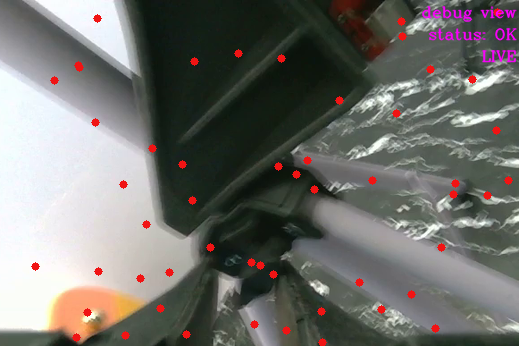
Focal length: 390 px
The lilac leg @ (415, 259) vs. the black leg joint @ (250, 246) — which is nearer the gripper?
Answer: the black leg joint
